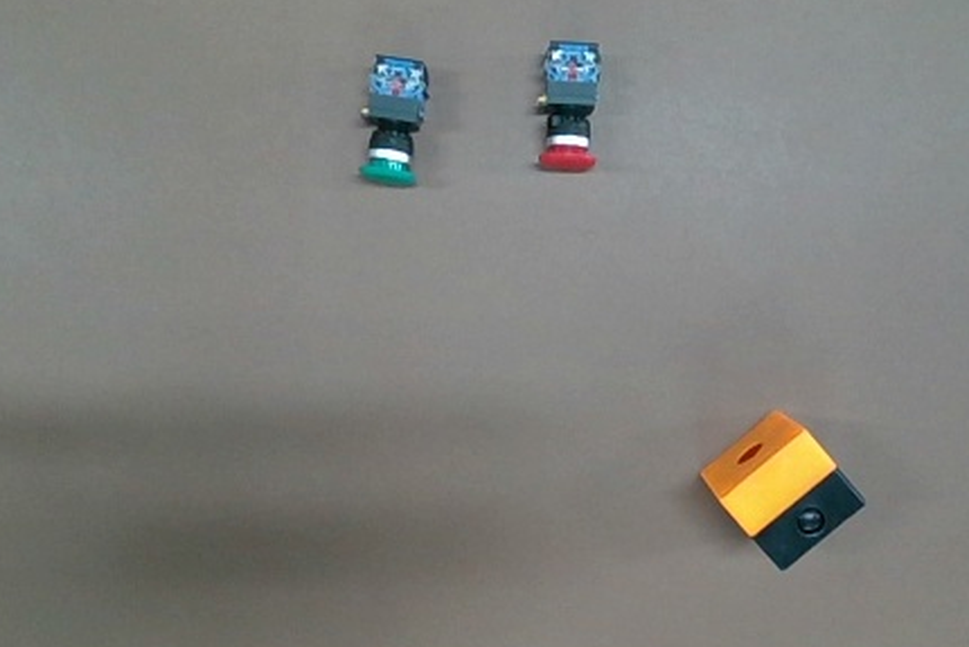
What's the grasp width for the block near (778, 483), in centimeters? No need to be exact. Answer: 7 centimeters
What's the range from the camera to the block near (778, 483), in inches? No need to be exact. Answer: 22 inches
